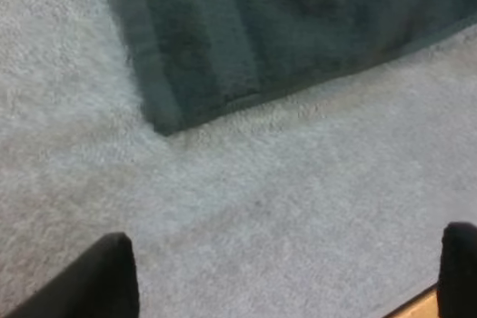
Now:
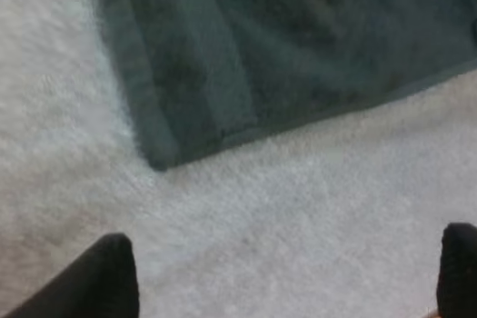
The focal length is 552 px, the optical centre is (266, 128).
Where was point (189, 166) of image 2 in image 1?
[200, 130]
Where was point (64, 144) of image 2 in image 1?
[81, 108]
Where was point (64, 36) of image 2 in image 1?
[77, 5]
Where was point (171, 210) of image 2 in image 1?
[185, 172]
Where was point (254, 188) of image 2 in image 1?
[266, 152]
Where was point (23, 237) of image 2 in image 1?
[46, 197]
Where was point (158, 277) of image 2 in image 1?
[175, 236]
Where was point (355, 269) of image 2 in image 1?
[367, 230]
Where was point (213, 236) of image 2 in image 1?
[227, 198]
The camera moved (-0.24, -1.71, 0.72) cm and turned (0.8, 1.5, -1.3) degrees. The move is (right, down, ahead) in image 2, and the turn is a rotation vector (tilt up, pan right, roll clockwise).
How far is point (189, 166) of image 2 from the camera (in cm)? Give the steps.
Same point in image 1: (200, 130)
Lens distortion: small
With the camera's turn undone = (200, 130) rotated by (-0.8, -1.5, 1.3) degrees = (185, 136)
Parallax in y = 136 - 166 = -30 px
Pixels from centre = 136 - 128 = 8 px
Depth = (focal length * move down - pixels from centre * move ahead) / parallax = (552 * (-1.71) - 8 * 0.72) / (-30) = (-943.92 - 5.76) / (-30) = -949.68 / (-30) = 31.7 cm
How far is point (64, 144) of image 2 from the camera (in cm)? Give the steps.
Same point in image 1: (81, 108)
Lens distortion: small
With the camera's turn undone = (81, 108) rotated by (-0.8, -1.5, 1.3) degrees = (65, 111)
Parallax in y = 111 - 144 = -33 px
Pixels from centre = 111 - 128 = -17 px
Depth = (focal length * move down - pixels from centre * move ahead) / parallax = (552 * (-1.71) - (-17) * 0.72) / (-33) = (-943.92 - (-12.24)) / (-33) = -931.68 / (-33) = 28.2 cm
